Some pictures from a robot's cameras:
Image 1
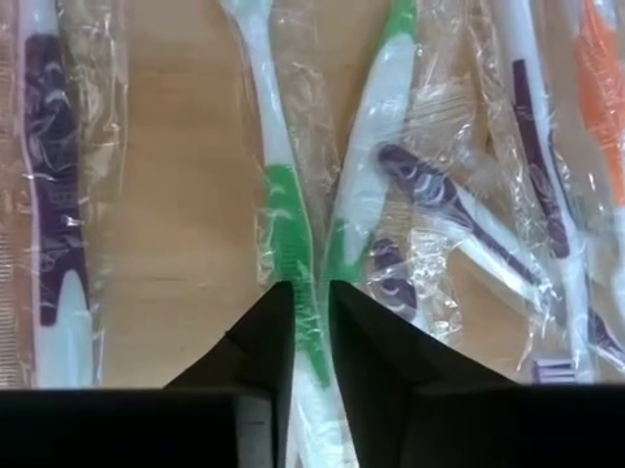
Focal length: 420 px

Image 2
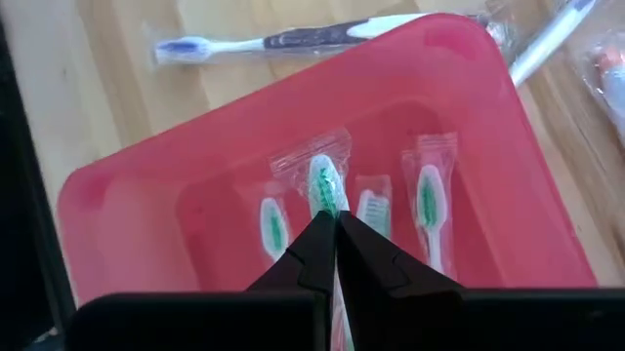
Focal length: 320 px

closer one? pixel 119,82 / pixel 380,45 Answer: pixel 380,45
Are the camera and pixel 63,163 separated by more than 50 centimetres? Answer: No.
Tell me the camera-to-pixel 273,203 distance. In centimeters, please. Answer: 18.1
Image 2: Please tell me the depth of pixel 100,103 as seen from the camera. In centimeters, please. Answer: 21.6
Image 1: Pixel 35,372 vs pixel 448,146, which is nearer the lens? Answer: pixel 35,372
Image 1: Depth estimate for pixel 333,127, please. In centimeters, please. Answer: 12.2
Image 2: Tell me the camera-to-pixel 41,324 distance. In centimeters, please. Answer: 22.1
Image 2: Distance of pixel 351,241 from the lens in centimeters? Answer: 8.2
